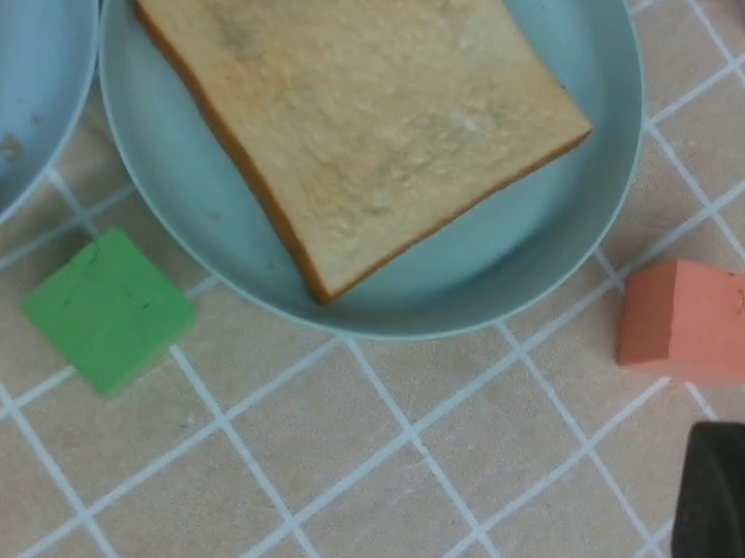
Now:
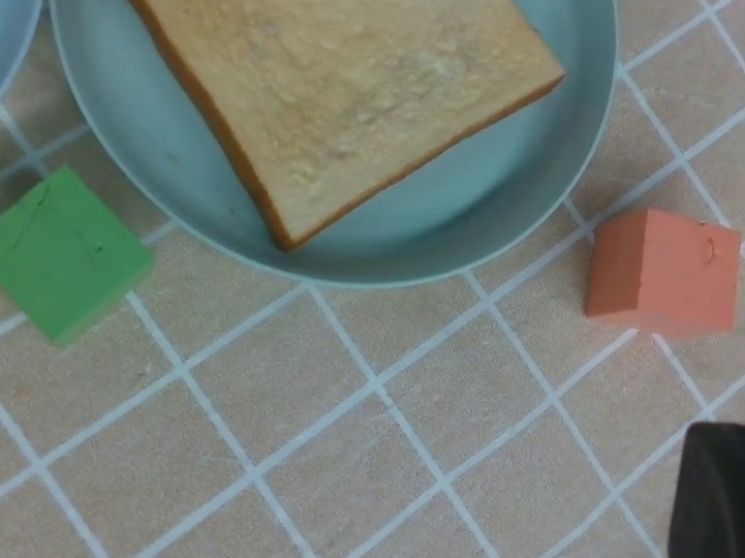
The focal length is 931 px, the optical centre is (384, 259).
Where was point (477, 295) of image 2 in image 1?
[510, 344]
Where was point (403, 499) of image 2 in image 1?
[439, 549]
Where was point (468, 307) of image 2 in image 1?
[501, 357]
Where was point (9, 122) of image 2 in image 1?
[61, 184]
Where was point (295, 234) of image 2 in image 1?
[331, 288]
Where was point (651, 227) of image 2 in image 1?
[681, 277]
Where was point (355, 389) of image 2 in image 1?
[391, 438]
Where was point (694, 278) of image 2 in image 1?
[725, 327]
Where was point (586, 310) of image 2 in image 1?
[618, 359]
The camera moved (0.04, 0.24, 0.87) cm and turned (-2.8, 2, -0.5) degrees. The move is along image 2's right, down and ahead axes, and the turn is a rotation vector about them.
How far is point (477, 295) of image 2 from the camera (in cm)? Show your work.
In image 1: (510, 344)
Lens distortion: small
With the camera's turn undone = (510, 344) rotated by (2.8, -2, 0.5) degrees = (476, 299)
Disparity in y = 299 - 295 = 4 px, too small to triangulate
Depth ≈ 31.9 cm
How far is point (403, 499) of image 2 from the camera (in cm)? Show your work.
In image 1: (439, 549)
Lens distortion: small
With the camera's turn undone = (439, 549) rotated by (2.8, -2, 0.5) degrees = (404, 500)
Disparity in x = 404 - 403 = 1 px, too small to triangulate
Depth ≈ 30.2 cm
